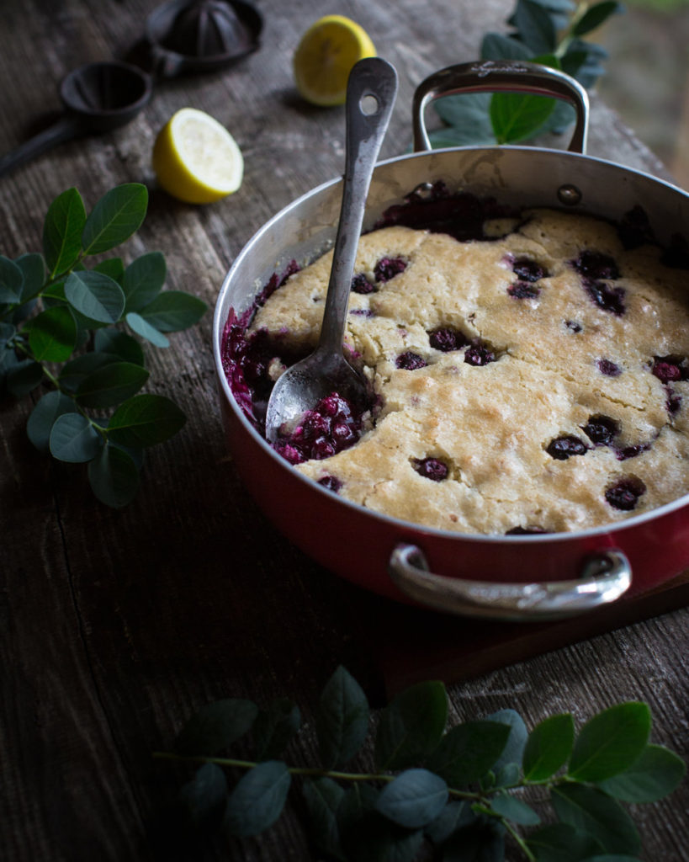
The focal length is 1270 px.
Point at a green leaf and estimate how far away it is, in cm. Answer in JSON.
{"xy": [341, 719], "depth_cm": 54.5}
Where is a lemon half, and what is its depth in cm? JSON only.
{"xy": [197, 157], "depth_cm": 81.4}
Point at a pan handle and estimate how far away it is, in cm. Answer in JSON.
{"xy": [511, 597], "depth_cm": 51.9}
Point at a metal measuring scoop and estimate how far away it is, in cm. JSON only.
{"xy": [356, 188], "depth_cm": 64.4}
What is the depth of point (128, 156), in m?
0.870
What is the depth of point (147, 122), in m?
0.895
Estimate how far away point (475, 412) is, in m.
0.635
